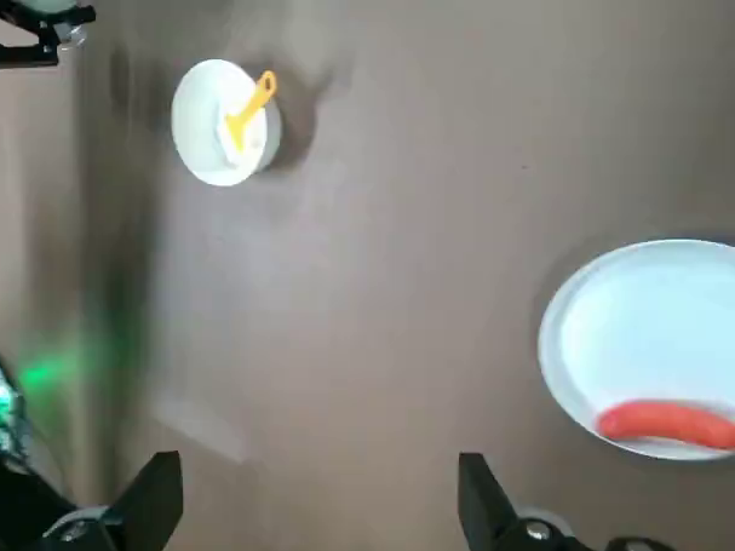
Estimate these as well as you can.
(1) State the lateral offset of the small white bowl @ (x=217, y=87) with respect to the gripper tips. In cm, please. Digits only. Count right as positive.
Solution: -12.7
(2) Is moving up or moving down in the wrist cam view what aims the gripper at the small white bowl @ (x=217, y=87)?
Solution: up
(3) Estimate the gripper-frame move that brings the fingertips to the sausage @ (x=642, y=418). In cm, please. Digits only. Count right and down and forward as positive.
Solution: 24.6, 7.3, 21.6
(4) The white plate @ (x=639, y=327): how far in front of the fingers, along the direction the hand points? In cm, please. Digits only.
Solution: 22.8
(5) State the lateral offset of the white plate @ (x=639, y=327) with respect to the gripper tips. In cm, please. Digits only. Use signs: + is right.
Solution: 24.6
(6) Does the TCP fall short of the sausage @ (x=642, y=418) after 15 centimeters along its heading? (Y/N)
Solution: Y
